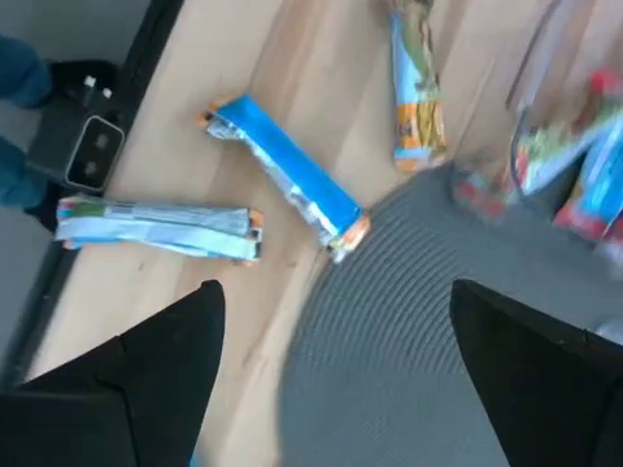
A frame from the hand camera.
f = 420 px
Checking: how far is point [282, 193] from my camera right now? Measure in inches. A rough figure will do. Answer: 11 inches.
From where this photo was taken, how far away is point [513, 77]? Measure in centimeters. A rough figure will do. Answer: 30 centimeters.
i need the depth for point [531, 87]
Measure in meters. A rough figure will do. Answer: 0.30 meters.
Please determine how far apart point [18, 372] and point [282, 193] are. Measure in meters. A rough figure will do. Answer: 0.21 meters.
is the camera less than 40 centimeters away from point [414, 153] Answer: Yes.
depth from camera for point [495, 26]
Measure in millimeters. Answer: 302 millimeters.
